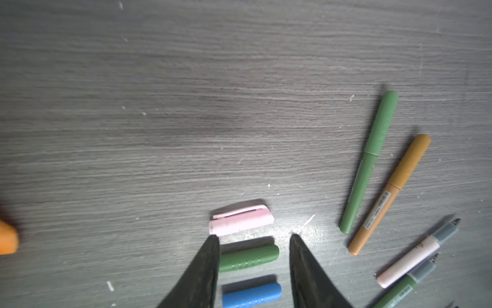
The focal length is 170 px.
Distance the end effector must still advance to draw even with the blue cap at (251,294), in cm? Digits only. 2.8
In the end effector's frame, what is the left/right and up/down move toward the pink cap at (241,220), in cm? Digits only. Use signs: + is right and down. [-0.8, 3.6]
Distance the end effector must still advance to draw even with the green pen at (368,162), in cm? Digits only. 8.1
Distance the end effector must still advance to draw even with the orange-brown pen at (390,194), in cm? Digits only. 7.5
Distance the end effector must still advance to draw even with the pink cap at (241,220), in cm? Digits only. 4.9
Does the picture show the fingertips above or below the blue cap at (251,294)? above
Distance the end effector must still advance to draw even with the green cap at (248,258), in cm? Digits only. 3.9
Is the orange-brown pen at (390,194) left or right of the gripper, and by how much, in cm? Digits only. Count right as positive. 14.5
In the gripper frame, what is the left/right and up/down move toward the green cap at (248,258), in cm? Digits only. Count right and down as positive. [-0.2, 7.1]
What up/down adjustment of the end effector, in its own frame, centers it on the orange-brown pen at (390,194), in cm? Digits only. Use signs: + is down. 3.3
